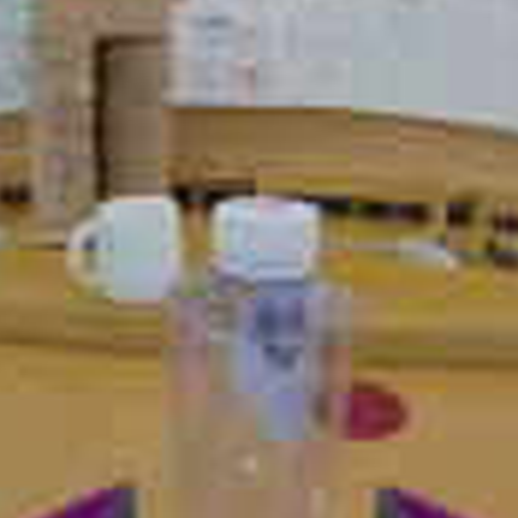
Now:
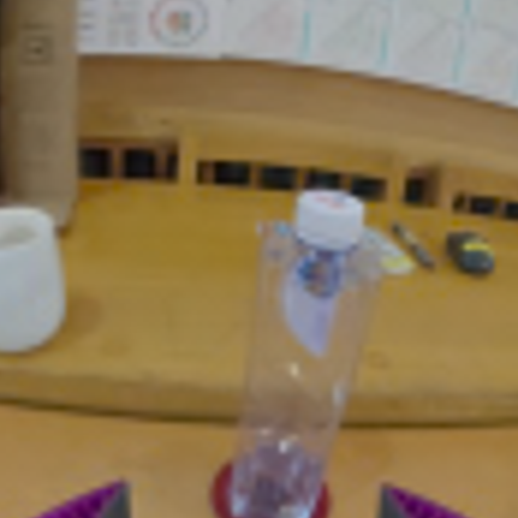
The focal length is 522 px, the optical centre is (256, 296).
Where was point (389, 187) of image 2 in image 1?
[434, 213]
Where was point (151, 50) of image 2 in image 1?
[228, 101]
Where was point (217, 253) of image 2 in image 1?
hidden
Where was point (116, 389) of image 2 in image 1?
hidden
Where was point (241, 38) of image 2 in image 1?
[302, 90]
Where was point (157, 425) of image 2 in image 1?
hidden
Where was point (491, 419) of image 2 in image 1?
out of view
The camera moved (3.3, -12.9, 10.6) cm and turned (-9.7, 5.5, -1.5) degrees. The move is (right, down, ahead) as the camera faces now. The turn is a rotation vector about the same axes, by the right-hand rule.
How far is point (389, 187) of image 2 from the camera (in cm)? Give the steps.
In image 1: (434, 213)
Lens distortion: too large to triangulate
Depth by eye ~ 81.2 cm
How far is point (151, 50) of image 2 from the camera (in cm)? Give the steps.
In image 1: (228, 101)
Lens distortion: too large to triangulate
Depth by eye ~ 69.8 cm
